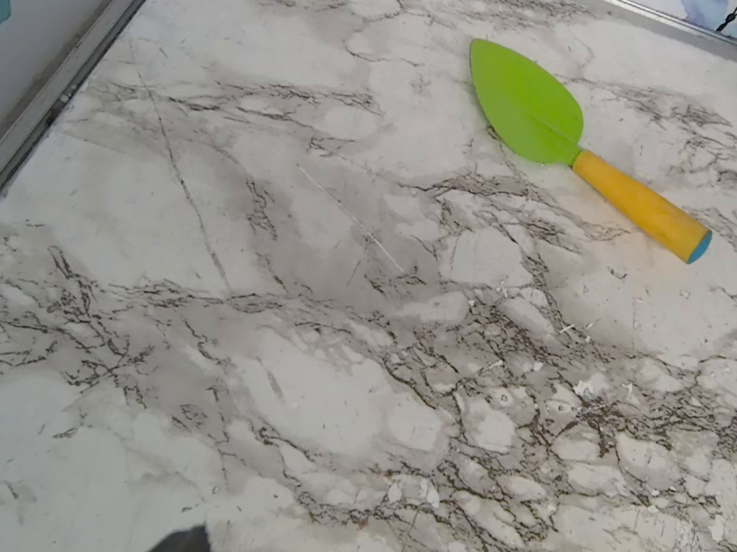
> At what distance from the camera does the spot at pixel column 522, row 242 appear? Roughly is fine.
I'd estimate 37 cm.
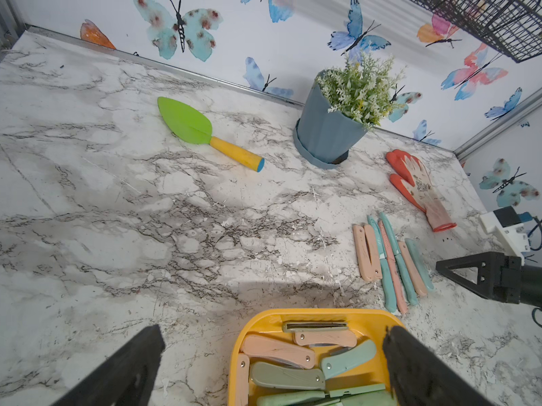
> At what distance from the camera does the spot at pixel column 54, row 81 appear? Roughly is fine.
I'd estimate 36 cm.
